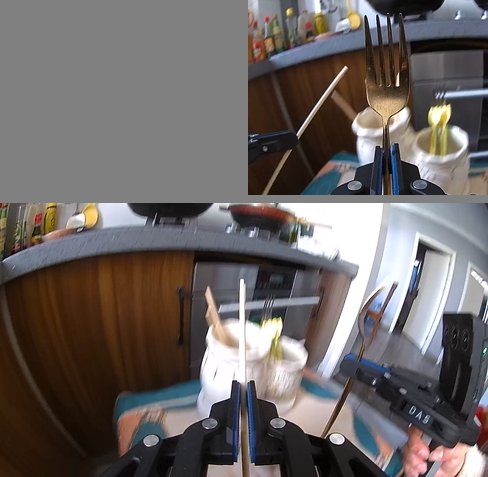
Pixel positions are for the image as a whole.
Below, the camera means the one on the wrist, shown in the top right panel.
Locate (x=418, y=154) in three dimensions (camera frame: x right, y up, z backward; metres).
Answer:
(0.066, -0.074, -0.215)

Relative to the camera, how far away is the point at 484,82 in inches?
16.21

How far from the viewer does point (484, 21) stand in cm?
33.4

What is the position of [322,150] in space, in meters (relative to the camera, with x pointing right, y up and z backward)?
(-0.183, -0.203, -0.648)

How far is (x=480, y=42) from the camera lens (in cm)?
41.0

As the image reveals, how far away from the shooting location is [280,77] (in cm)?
57.7

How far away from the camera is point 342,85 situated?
525 mm

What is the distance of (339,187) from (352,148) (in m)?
0.546

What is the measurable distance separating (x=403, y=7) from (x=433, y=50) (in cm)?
26.6

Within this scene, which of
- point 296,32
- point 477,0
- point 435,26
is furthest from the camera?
point 296,32

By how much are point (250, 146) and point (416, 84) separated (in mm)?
421

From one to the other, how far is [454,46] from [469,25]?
0.086 meters

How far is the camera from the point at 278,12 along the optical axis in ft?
3.154

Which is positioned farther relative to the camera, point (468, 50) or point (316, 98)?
point (316, 98)

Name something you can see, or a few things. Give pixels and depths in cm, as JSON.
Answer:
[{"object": "gold fork", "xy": [387, 99], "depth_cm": 13.2}, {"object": "holder", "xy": [410, 147], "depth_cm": 23.0}]

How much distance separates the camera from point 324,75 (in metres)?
0.528

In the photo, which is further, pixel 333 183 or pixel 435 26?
pixel 435 26

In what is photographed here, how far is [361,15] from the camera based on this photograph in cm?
96.5
